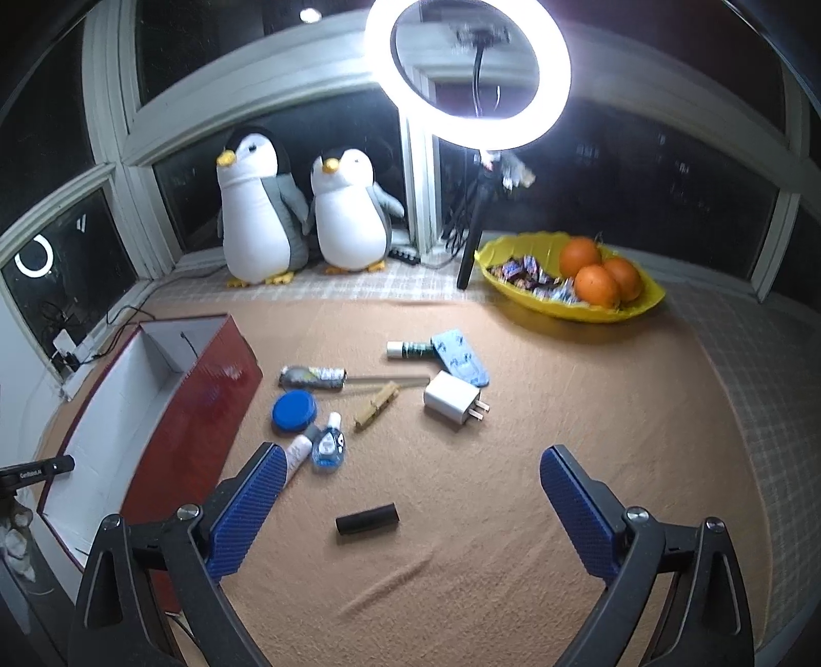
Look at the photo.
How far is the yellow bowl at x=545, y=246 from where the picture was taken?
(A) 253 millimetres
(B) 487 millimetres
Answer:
(B) 487 millimetres
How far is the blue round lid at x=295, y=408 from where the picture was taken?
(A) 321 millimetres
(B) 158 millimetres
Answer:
(A) 321 millimetres
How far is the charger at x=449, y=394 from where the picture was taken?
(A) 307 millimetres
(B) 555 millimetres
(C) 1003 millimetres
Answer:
(A) 307 millimetres
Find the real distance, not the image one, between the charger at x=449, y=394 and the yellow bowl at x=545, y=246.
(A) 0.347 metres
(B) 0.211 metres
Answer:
(A) 0.347 metres
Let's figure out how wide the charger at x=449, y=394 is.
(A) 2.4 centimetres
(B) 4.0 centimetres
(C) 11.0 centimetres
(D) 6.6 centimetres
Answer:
(B) 4.0 centimetres
